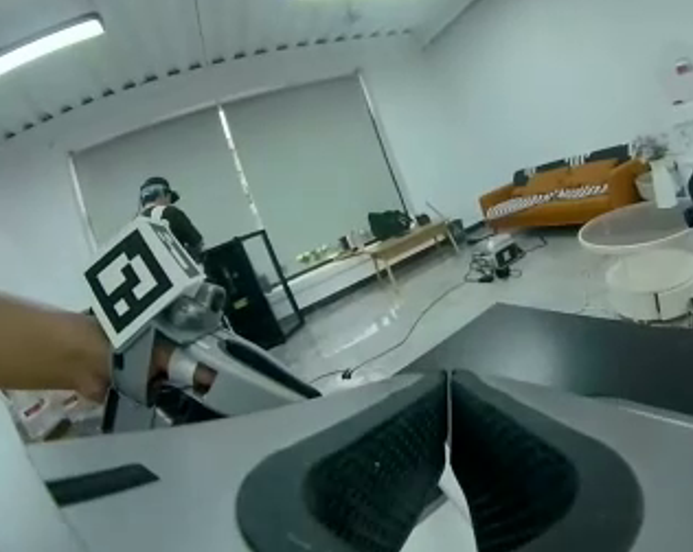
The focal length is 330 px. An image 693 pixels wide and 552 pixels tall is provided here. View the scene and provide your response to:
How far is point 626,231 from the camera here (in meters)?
1.249

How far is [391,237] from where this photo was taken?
402.9 centimetres

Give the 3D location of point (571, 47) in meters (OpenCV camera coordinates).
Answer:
(1.910, -2.037, 2.026)

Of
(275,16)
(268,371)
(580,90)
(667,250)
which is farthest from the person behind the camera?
(275,16)

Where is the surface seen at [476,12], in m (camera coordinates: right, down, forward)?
(1.303, -2.975, 2.785)

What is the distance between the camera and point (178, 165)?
141.00 inches

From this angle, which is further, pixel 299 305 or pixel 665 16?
pixel 299 305

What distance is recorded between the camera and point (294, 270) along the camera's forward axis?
13.411 feet

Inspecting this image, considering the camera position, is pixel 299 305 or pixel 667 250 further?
pixel 299 305

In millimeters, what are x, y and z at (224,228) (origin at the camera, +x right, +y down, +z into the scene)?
(-1378, -491, 3818)

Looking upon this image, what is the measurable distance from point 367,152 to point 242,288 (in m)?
2.229

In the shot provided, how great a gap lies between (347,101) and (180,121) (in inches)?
78.70

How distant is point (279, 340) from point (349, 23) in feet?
11.406

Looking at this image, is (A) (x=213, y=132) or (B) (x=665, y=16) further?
(A) (x=213, y=132)

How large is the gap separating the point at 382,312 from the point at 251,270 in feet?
4.401

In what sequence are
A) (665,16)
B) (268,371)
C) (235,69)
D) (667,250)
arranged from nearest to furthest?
(268,371), (667,250), (665,16), (235,69)

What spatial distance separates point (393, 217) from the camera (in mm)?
4026

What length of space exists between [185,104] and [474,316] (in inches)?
142.36

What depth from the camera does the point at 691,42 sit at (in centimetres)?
109.2

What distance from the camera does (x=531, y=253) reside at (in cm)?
258.8

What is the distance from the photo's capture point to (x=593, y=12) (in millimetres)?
1661

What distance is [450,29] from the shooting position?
3.276 m

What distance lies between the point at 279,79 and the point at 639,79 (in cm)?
375.3
